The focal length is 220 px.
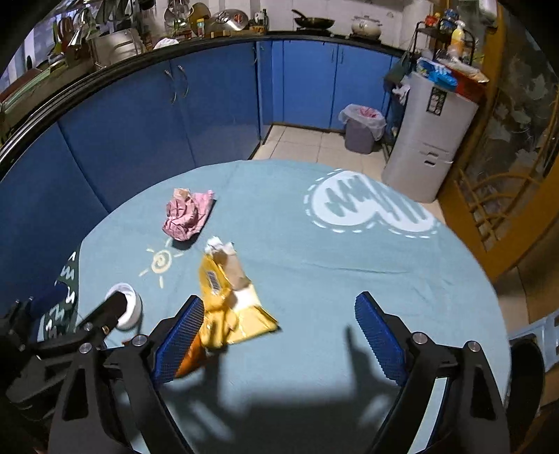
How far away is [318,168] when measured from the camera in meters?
0.256

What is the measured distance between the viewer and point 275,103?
56.63 inches

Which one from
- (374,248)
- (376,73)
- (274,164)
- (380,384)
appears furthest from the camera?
(376,73)

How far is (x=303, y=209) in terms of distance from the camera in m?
0.214

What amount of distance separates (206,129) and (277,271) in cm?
74.9

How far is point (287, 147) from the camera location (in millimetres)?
1401

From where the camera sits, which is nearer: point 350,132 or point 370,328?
point 370,328

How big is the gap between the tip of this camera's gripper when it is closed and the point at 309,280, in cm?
4.5

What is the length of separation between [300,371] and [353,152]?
1510 millimetres

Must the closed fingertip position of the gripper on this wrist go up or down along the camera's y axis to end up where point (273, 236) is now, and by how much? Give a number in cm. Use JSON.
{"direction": "up", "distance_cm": 3.7}

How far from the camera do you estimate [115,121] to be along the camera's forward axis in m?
0.317

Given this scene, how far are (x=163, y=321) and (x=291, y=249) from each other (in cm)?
12.6

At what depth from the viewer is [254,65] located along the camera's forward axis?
0.929 metres

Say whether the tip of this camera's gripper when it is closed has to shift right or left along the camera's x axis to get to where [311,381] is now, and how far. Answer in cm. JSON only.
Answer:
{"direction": "right", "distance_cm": 2.1}

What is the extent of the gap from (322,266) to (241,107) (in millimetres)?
1071

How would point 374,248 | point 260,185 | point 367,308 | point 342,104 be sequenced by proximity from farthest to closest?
point 342,104 → point 260,185 → point 374,248 → point 367,308

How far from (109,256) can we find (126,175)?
0.341 meters

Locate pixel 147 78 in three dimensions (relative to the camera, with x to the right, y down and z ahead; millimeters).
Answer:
(-333, -401, 350)

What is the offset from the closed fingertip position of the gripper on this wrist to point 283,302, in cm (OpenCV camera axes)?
(0.1, 1.3, 2.8)

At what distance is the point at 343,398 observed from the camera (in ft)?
0.367

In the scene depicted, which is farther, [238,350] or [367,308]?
[238,350]

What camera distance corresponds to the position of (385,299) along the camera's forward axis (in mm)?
156

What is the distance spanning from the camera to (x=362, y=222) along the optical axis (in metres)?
0.205

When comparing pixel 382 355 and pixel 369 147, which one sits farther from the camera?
pixel 369 147

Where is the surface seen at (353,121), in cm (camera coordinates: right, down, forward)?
(48.8, -76.5, 120.7)

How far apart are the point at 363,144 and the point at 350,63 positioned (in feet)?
1.957

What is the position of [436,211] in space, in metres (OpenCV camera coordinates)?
(0.941, -0.153, 1.032)
